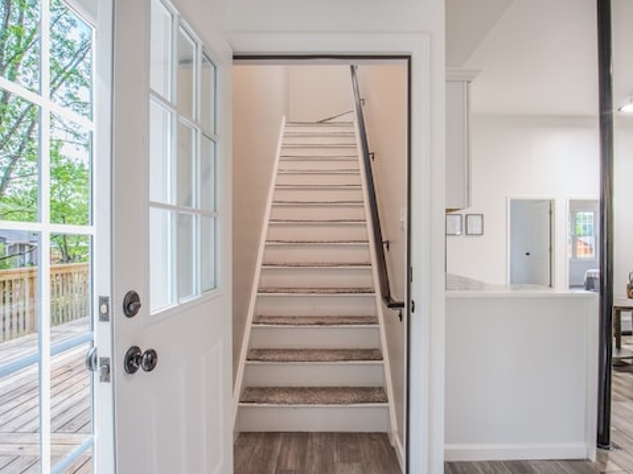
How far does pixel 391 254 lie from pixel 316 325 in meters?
0.76

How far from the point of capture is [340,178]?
465cm

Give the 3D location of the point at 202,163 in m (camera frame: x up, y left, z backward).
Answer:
(0.29, 0.44, -1.64)

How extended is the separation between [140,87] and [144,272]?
1.66 feet

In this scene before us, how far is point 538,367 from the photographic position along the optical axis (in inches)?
92.4

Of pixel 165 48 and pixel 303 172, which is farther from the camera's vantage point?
pixel 303 172

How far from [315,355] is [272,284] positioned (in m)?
0.84

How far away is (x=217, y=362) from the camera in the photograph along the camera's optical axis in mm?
1727

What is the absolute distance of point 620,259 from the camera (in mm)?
6467

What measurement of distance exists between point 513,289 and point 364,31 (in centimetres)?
168

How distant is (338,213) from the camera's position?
4.19 metres

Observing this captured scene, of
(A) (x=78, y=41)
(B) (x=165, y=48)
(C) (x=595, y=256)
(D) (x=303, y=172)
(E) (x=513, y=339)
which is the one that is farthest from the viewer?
(C) (x=595, y=256)

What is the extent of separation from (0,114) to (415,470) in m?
2.22

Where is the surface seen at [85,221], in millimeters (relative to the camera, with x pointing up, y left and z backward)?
(75, 1123, -2063)

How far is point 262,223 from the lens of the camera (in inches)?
149

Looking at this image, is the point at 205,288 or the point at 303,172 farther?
the point at 303,172

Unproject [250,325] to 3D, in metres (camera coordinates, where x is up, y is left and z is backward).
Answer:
(-0.65, 0.48, -3.02)

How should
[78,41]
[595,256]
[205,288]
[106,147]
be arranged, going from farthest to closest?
[595,256], [78,41], [205,288], [106,147]

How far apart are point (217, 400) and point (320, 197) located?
2931mm

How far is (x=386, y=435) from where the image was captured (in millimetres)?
2553

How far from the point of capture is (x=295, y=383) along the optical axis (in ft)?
9.14

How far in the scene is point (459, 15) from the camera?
2598 mm

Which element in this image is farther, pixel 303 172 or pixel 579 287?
pixel 579 287
